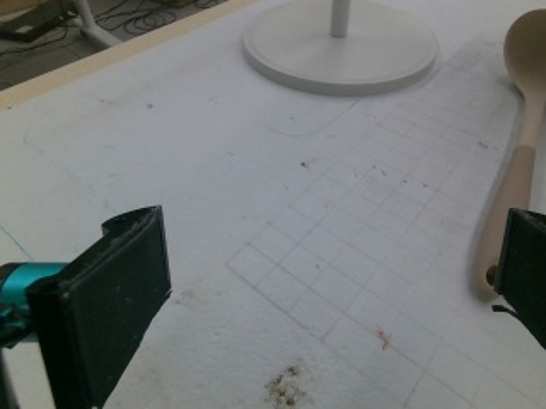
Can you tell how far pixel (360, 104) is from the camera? 33.3 cm
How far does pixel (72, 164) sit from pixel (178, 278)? 14.0 cm
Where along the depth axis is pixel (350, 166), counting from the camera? 27.6 cm
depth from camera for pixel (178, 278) 21.4 cm
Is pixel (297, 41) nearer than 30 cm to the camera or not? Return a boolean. False
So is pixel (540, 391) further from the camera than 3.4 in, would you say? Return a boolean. True
